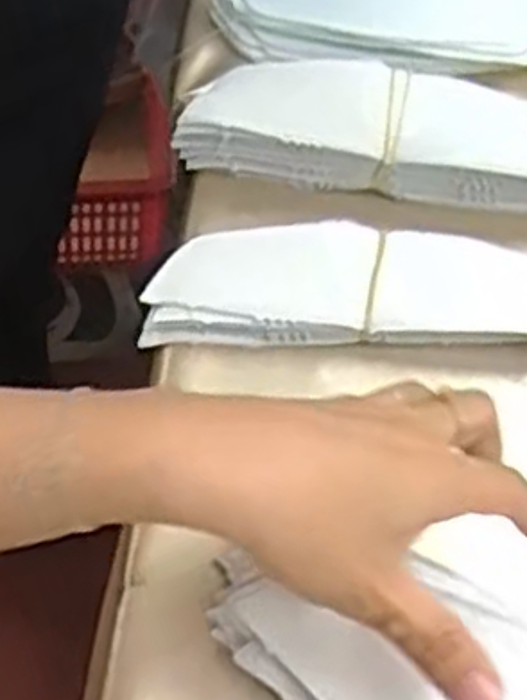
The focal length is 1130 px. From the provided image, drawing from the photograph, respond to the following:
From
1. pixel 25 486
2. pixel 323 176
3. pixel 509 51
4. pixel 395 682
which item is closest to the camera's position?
pixel 25 486

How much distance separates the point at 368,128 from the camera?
54.0 centimetres

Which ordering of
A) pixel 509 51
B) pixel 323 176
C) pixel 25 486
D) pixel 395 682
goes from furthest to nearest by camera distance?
pixel 509 51 > pixel 323 176 > pixel 395 682 > pixel 25 486

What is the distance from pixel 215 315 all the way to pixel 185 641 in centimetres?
14.1

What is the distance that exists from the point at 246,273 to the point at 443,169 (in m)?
0.112

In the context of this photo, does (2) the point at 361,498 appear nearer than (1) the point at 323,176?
Yes

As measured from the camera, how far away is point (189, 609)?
0.443 meters

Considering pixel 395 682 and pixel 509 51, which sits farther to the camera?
pixel 509 51

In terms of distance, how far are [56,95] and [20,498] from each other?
15.31 inches

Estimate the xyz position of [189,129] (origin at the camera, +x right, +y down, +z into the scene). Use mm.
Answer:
(-36, -106, 539)

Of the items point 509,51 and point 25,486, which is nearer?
point 25,486

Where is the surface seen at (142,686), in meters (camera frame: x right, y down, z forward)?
(-0.045, 0.124, 0.428)

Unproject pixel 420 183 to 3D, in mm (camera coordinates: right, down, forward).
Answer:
(77, -82, 553)

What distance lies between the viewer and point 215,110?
53.7cm

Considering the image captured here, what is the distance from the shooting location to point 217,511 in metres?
0.341

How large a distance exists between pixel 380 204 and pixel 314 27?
0.118 m

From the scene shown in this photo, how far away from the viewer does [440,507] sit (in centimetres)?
36.8

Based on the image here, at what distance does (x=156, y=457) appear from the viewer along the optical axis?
0.330 meters

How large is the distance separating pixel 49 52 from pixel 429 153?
239mm

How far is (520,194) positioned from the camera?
22.05 inches

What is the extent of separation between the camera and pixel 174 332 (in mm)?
502

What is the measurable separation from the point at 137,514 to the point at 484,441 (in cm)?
13.6

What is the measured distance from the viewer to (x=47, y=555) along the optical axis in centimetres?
114.5
